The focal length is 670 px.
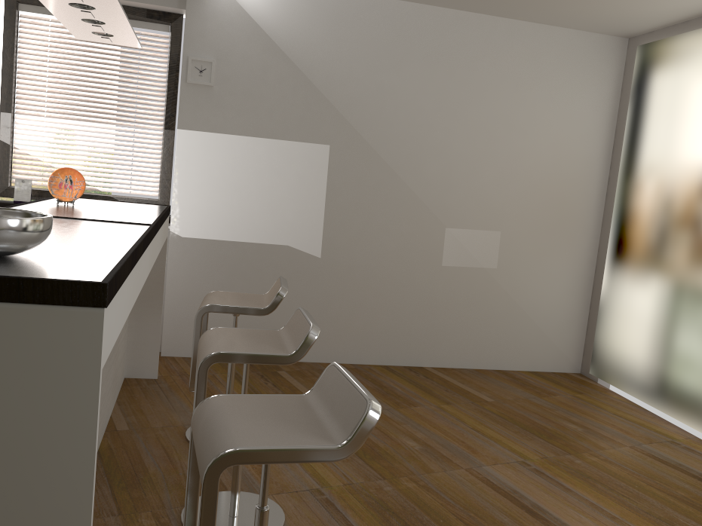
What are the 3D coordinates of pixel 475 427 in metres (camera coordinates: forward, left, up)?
(4.07, -0.75, -1.00)

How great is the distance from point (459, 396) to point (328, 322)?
1.13m

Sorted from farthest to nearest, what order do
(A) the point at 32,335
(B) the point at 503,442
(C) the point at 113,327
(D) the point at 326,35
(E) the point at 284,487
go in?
(D) the point at 326,35 → (B) the point at 503,442 → (E) the point at 284,487 → (C) the point at 113,327 → (A) the point at 32,335

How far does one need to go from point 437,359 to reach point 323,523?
108 inches

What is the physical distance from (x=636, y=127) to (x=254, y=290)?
316 cm

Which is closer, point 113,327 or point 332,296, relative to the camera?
point 113,327

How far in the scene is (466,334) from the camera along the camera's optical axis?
5375 mm

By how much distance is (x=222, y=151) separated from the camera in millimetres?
4765

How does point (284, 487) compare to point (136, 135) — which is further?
point (136, 135)

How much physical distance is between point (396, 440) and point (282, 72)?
2.68 m

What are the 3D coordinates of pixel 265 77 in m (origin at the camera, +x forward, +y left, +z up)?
(4.76, 0.61, 1.32)

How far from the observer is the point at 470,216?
524cm

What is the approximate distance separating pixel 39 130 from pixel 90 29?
1894mm

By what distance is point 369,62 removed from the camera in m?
4.90

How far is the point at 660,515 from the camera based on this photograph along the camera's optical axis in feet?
10.3

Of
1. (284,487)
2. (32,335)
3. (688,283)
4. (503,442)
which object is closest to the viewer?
(32,335)

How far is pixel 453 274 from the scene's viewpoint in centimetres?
528

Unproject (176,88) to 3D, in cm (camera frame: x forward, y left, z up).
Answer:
(489, 128, 128)

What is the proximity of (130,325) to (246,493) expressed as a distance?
1.77 m

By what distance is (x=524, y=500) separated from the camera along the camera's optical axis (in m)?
3.15

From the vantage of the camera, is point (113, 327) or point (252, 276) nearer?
point (113, 327)

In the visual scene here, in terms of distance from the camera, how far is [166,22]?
4817 millimetres

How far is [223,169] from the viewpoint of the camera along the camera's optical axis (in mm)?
4785
